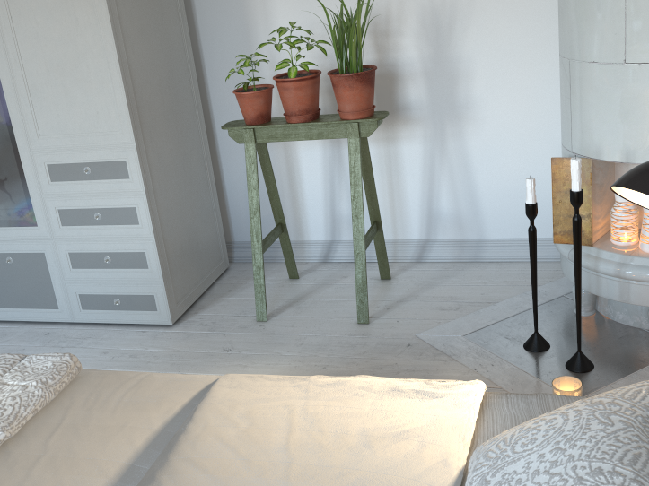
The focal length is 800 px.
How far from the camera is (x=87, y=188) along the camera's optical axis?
3.14 meters

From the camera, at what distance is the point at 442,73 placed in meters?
3.33

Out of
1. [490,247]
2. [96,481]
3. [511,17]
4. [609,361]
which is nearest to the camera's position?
[96,481]

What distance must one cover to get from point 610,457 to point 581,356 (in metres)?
1.65

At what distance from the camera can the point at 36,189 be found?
10.5 feet

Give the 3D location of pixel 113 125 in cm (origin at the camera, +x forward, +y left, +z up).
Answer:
(301, 80, 45)

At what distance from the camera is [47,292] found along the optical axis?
11.2ft

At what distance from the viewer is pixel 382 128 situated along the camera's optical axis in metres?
3.49

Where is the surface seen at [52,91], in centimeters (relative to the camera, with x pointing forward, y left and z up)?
(303, 104, 58)

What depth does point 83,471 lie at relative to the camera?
146cm

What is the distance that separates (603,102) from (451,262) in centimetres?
122

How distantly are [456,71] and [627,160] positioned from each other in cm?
100

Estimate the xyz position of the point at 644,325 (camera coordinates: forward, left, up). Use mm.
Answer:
(2786, -1114, -285)

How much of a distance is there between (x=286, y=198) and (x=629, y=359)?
1729mm

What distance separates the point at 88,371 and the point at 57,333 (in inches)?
63.1

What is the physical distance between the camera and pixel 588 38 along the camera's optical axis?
250 cm

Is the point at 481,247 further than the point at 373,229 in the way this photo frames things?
Yes

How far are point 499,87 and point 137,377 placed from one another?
6.88 feet

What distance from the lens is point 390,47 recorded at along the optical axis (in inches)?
132

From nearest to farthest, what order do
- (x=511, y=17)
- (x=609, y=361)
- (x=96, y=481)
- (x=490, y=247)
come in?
(x=96, y=481)
(x=609, y=361)
(x=511, y=17)
(x=490, y=247)

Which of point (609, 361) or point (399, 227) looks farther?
point (399, 227)

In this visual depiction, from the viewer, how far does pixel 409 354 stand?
9.32 ft

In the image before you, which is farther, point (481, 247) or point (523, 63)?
point (481, 247)
